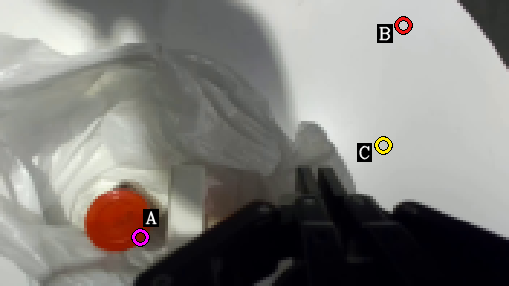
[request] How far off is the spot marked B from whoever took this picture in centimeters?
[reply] 43.8 centimetres
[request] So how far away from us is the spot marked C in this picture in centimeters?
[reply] 41.6 centimetres
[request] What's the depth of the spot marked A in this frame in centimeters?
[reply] 22.7 centimetres
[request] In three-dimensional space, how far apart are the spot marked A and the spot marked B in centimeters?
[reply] 42.5 centimetres
